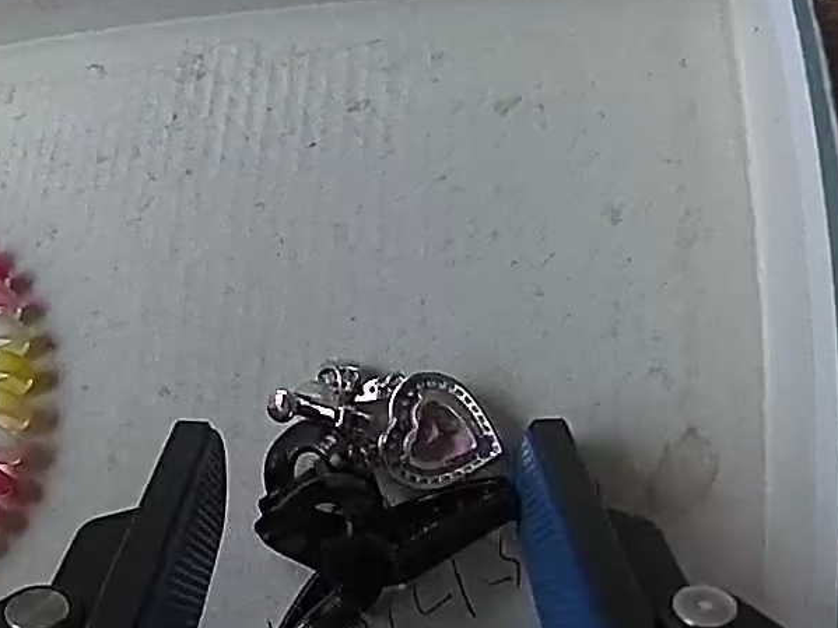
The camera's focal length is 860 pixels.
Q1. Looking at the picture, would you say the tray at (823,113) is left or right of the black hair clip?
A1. Right

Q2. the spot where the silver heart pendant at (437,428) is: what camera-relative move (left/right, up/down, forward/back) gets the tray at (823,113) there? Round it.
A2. Left: 5 cm, down: 5 cm and forward: 3 cm

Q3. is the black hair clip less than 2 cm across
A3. Nope

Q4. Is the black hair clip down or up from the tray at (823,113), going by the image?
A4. Down

